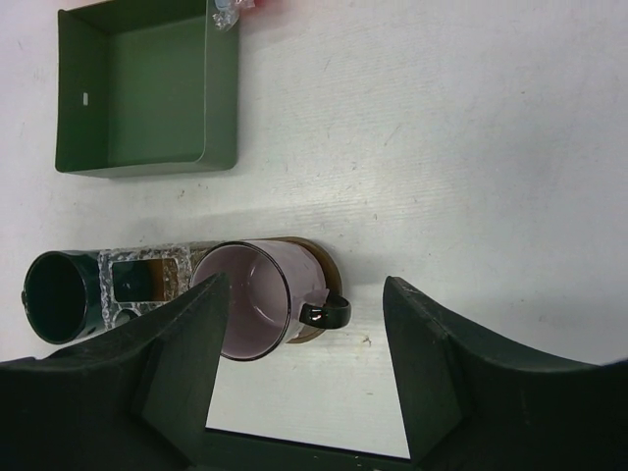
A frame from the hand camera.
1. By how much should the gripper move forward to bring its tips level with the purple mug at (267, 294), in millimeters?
104 millimeters
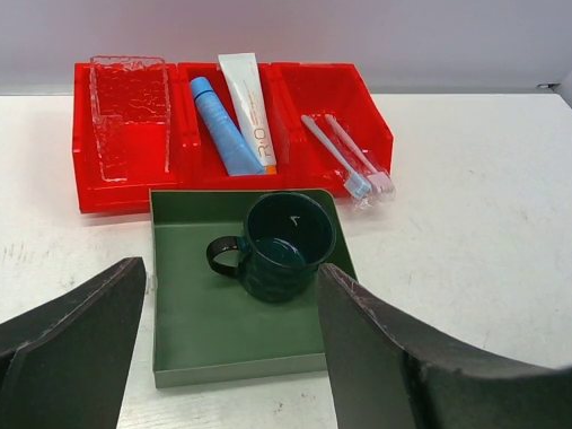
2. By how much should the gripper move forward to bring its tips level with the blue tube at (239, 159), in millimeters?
307 millimeters
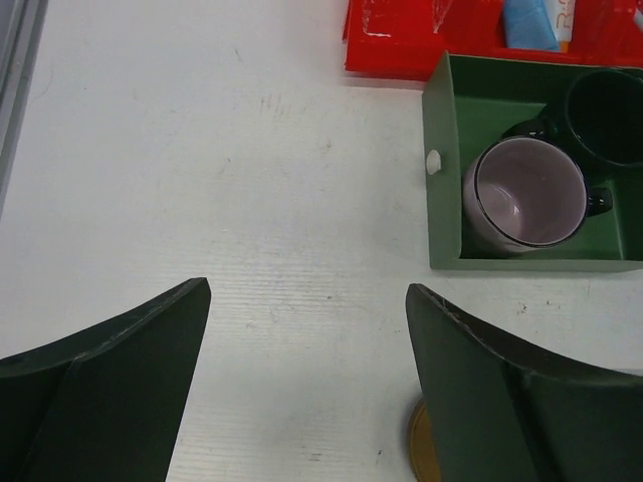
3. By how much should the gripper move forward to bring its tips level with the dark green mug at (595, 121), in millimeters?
227 millimeters
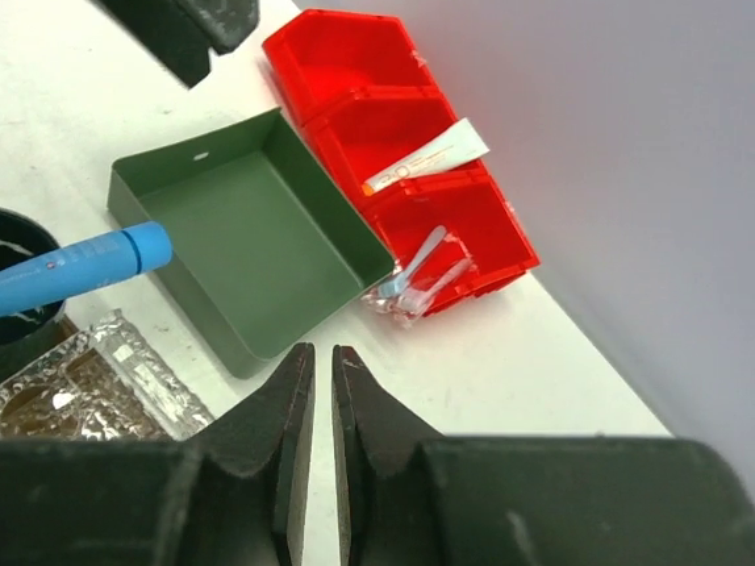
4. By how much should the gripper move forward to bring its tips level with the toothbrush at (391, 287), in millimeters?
235 millimeters
